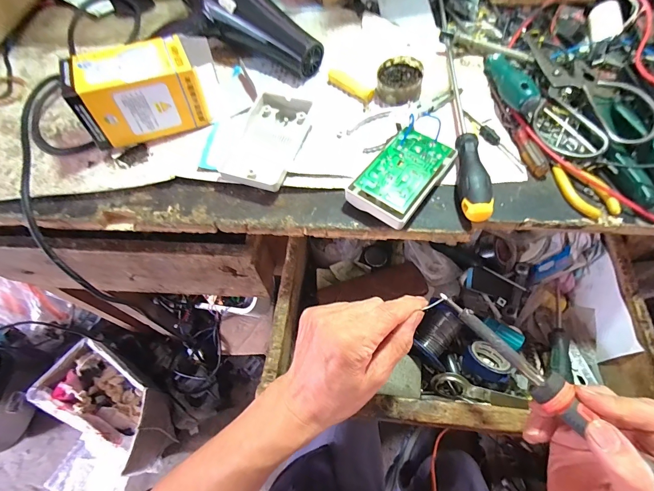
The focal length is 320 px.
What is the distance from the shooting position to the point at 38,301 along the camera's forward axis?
0.905 meters

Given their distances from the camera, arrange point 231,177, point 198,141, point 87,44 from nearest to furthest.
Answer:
1. point 231,177
2. point 198,141
3. point 87,44

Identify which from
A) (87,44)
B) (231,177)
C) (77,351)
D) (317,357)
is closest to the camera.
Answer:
(317,357)

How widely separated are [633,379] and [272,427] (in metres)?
0.372

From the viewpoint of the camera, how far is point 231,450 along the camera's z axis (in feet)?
0.884

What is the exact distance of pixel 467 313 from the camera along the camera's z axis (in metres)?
0.273

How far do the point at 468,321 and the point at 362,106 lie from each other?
268mm

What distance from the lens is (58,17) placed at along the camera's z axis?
0.498m

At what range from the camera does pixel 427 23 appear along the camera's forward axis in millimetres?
444

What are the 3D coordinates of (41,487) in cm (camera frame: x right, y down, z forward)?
(-74.6, 63.3, 85.1)

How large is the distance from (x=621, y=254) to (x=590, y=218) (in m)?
0.118

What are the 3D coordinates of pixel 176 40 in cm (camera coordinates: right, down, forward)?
(-16.3, -22.1, 35.2)

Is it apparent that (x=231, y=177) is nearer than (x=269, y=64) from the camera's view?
Yes

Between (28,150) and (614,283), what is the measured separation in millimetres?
679

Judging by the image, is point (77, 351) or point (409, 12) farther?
point (77, 351)

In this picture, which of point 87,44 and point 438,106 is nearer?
point 438,106

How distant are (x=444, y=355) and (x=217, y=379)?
0.731 m

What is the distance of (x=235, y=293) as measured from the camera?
1.565 feet

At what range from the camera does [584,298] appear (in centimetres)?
41.6

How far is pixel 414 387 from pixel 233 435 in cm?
20.4

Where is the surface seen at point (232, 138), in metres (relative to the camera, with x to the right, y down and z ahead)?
(-0.104, -0.118, 0.359)

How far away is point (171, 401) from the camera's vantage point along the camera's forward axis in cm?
93.4

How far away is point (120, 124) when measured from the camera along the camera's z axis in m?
0.338
